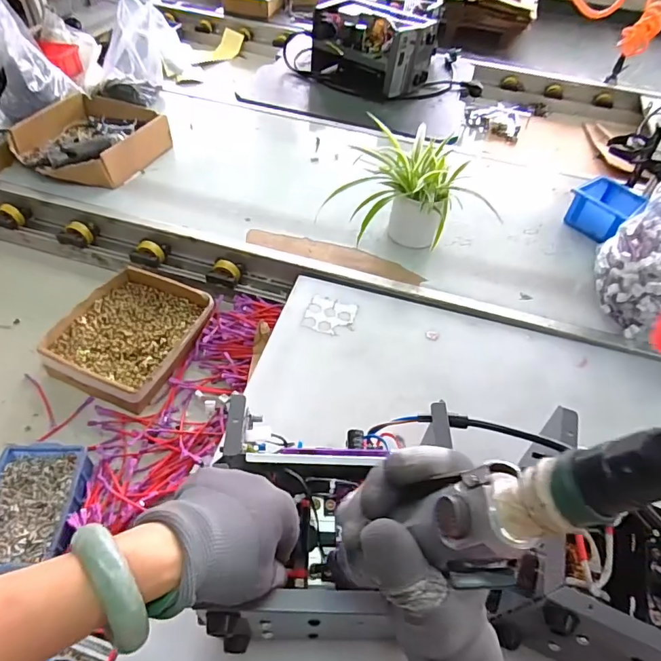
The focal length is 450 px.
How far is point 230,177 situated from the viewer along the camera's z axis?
3.176 feet

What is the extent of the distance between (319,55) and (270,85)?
0.16 metres

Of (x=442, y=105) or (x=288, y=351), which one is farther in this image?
(x=442, y=105)

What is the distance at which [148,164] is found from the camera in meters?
0.94

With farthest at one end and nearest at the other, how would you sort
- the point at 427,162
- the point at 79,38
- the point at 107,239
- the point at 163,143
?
the point at 79,38, the point at 163,143, the point at 107,239, the point at 427,162

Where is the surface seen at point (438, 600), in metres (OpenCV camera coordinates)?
(0.052, 0.129, 0.218)

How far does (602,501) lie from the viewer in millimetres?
161

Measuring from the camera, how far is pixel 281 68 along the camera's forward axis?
1.29 metres

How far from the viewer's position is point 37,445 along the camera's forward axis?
57.8cm

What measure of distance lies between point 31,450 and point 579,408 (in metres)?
0.74

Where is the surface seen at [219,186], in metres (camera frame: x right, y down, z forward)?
(-0.231, -0.300, 0.948)

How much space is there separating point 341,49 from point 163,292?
831 millimetres

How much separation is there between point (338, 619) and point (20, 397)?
1.827 ft

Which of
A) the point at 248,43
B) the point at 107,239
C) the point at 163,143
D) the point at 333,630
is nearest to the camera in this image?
the point at 333,630

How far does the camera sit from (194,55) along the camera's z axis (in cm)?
150.8

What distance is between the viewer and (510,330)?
28.16 inches

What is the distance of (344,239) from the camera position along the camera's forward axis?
0.81m

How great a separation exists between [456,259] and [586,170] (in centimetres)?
64.6

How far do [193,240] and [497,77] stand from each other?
3.928 ft

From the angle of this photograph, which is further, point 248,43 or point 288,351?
point 248,43

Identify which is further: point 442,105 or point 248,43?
point 248,43

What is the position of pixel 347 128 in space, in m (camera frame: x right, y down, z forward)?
(0.041, -0.483, 1.088)

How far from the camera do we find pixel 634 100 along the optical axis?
1.40 m
